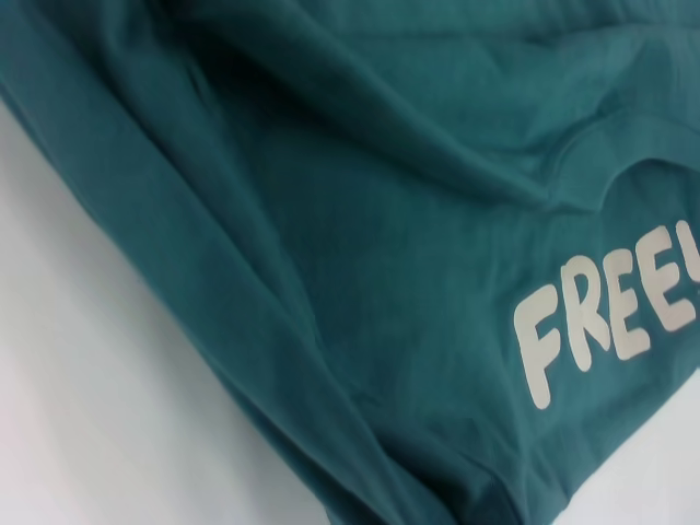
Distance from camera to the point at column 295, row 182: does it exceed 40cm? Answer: nope
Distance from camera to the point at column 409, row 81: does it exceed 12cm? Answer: yep
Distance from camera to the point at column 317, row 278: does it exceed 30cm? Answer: nope
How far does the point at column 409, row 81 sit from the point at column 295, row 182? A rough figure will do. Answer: approx. 6cm
